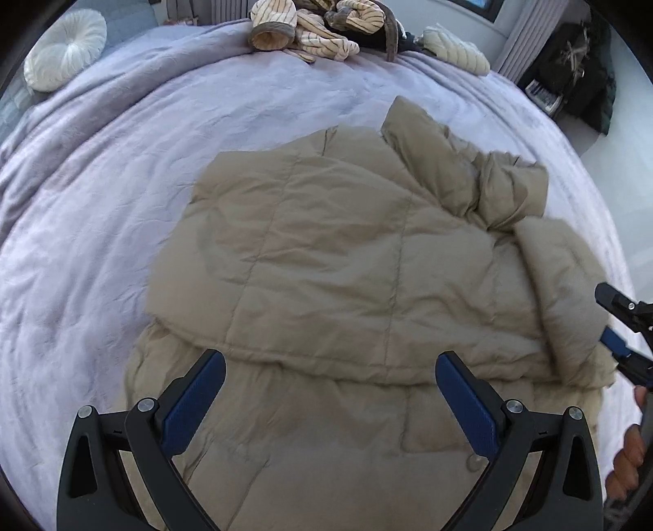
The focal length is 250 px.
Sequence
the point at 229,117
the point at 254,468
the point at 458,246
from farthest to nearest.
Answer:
the point at 229,117, the point at 458,246, the point at 254,468

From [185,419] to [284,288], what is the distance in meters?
0.102

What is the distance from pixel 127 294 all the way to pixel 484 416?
0.831 feet

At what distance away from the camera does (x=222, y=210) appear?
0.174 m

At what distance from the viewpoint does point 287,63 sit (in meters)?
0.385

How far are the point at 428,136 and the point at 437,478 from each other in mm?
291

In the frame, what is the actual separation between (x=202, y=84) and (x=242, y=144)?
10.10 inches

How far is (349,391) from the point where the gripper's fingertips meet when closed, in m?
0.043

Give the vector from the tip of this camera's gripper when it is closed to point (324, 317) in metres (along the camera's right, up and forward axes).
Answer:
(-0.002, 0.012, 0.021)

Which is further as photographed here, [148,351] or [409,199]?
[409,199]

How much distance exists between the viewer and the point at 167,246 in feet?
0.528

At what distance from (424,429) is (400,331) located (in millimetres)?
72

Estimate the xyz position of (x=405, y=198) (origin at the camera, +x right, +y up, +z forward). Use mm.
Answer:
(65, 68, 198)

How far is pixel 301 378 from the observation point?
148mm

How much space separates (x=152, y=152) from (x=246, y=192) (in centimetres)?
21.3

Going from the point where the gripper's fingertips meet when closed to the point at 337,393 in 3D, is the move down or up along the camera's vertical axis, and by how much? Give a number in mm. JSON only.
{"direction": "down", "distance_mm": 37}

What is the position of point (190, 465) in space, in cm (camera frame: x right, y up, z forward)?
(-8.5, -11.5, 10.6)

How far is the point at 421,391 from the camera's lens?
0.153 metres

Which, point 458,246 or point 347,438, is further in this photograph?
point 458,246

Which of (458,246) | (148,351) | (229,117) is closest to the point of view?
(148,351)

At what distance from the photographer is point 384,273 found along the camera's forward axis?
17.0 cm

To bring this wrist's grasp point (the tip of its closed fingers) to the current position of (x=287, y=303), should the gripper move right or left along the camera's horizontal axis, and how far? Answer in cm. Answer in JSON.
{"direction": "left", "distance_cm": 2.5}

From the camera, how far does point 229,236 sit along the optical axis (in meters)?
0.165

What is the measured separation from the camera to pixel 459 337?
6.26 inches

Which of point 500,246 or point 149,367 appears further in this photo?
point 500,246

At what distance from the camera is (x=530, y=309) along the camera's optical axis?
0.178m

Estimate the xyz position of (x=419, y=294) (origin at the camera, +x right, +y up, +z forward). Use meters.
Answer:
(0.063, -0.011, 0.168)
